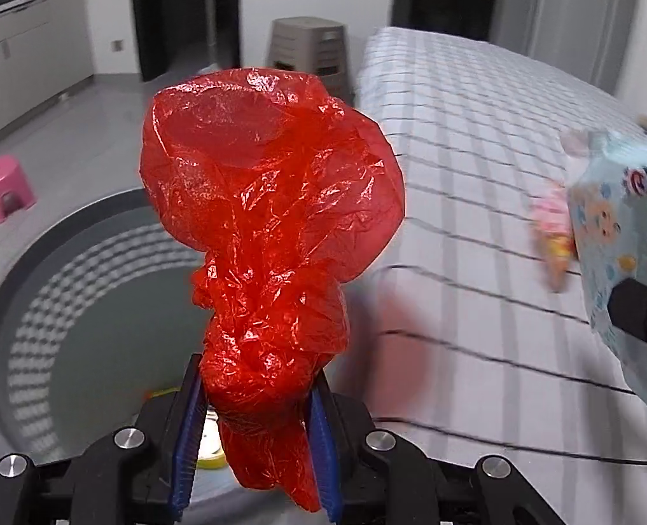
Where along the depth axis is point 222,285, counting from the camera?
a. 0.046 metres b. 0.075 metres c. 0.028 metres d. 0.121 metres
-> d
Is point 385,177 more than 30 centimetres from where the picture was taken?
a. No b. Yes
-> a
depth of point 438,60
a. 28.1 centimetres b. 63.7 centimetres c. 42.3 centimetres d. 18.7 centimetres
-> b
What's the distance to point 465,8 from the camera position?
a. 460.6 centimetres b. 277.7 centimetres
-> b
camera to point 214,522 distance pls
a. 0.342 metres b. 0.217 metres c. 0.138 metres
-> c
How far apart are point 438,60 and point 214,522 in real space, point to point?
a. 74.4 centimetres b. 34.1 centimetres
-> a
